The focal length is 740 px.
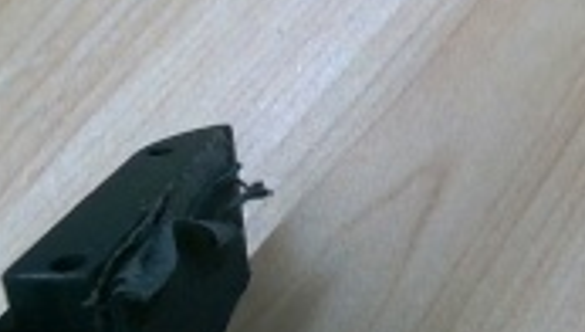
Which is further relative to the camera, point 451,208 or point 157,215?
point 451,208

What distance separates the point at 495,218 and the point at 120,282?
5.6cm

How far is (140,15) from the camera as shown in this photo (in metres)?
0.13

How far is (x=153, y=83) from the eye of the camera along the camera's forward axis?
0.403 feet

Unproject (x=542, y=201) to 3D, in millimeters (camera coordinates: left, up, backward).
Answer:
(-36, -5, -102)

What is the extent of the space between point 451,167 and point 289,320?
0.105 ft

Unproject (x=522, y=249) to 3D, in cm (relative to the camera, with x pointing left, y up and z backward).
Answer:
(-3.2, -1.2, -10.0)

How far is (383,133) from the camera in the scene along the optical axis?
11.2cm

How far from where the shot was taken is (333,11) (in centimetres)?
12.3

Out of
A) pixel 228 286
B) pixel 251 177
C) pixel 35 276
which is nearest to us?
pixel 35 276

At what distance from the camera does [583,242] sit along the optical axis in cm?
9.8

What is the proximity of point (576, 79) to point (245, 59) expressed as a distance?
0.173ft

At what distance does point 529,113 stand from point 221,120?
47mm

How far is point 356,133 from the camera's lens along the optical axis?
11.2cm

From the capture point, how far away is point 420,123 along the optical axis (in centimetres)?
11.1

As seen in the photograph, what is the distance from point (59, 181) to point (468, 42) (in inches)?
2.58

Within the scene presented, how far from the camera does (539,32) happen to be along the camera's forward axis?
114mm

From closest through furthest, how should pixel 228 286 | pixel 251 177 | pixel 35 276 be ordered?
pixel 35 276 → pixel 228 286 → pixel 251 177

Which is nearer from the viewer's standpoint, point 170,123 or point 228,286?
point 228,286

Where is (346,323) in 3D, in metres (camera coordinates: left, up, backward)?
(-0.008, -0.021, -0.100)

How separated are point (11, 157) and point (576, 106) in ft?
0.28

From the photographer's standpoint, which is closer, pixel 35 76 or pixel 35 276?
pixel 35 276

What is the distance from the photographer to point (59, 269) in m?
0.07
